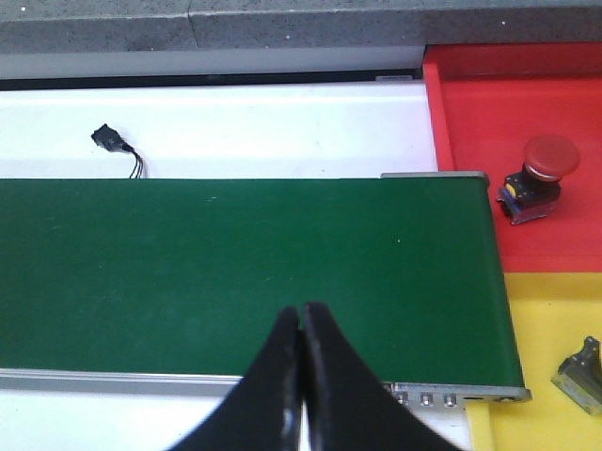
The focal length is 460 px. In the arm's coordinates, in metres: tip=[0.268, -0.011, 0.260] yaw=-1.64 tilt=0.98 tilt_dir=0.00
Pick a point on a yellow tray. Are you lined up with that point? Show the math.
Yellow tray: pixel (557, 307)
Where the gripper would land if it went straight down: (341, 449)
Offset right in the image: about 0.165 m
Offset up in the image: about 0.097 m
Image right, in the arm's axes = (cos(yaw), sin(yaw)) = (cos(-1.64), sin(-1.64)) = (-0.069, -0.998)
Image up, in the arm's axes = (-sin(yaw), cos(yaw)) = (0.998, -0.069)
Move = offset right * image right + offset up * image up = 0.165 * (-0.069, -0.998) + 0.097 * (0.998, -0.069) = (0.085, -0.171) m
New position = tip + move = (0.268, -0.011) + (0.085, -0.171) = (0.353, -0.182) m
Length of the move = sqrt(0.085^2 + (-0.171)^2) = 0.191 m
Lined up (within 0.02 m)? 0.191 >= 0.02, so no
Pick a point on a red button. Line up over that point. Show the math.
Red button: pixel (550, 154)
Where the gripper would land if it went straight down: (341, 449)
Offset right in the image: about 0.164 m
Offset up in the image: about 0.180 m
Image right, in the arm's axes = (cos(yaw), sin(yaw)) = (cos(-1.64), sin(-1.64)) = (-0.069, -0.998)
Image up, in the arm's axes = (-sin(yaw), cos(yaw)) = (0.998, -0.069)
Move = offset right * image right + offset up * image up = 0.164 * (-0.069, -0.998) + 0.180 * (0.998, -0.069) = (0.168, -0.176) m
New position = tip + move = (0.268, -0.011) + (0.168, -0.176) = (0.436, -0.187) m
Length of the move = sqrt(0.168^2 + (-0.176)^2) = 0.243 m
Lined up before the move (within 0.02 m)? 0.243 >= 0.02, so no
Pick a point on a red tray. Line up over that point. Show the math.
Red tray: pixel (496, 96)
Where the gripper would land if it went straight down: (341, 449)
Offset right in the image: about 0.174 m
Offset up in the image: about 0.313 m
Image right, in the arm's axes = (cos(yaw), sin(yaw)) = (cos(-1.64), sin(-1.64)) = (-0.069, -0.998)
Image up, in the arm's axes = (-sin(yaw), cos(yaw)) = (0.998, -0.069)
Move = offset right * image right + offset up * image up = 0.174 * (-0.069, -0.998) + 0.313 * (0.998, -0.069) = (0.300, -0.195) m
New position = tip + move = (0.268, -0.011) + (0.300, -0.195) = (0.568, -0.206) m
Length of the move = sqrt(0.300^2 + (-0.195)^2) = 0.358 m
Lined up before the move (within 0.02 m)? 0.358 >= 0.02, so no
